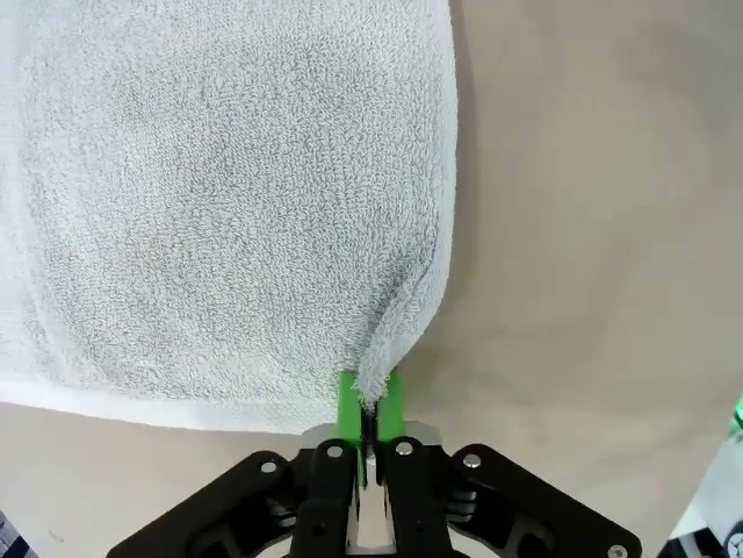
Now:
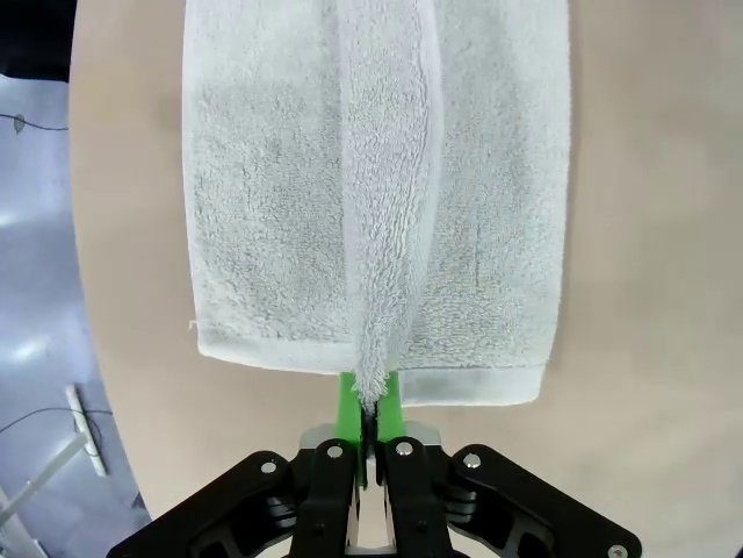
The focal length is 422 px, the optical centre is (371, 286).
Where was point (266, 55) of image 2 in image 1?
out of view
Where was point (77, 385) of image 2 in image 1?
hidden
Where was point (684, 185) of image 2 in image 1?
[231, 172]
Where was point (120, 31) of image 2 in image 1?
out of view
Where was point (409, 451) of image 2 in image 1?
on the gripper
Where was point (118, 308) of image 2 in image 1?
out of view
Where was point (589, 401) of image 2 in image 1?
[214, 460]
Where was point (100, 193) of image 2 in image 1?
out of view
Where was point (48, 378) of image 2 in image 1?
hidden
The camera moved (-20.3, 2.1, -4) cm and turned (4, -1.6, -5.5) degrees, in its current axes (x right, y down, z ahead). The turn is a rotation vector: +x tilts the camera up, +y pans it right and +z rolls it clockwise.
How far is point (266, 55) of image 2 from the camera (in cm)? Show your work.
Same point in image 1: out of view, so can't triangulate
Depth ≈ 18.4 cm
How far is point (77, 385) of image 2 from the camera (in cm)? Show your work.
Same point in image 1: hidden, so can't triangulate
Depth ≈ 144.4 cm
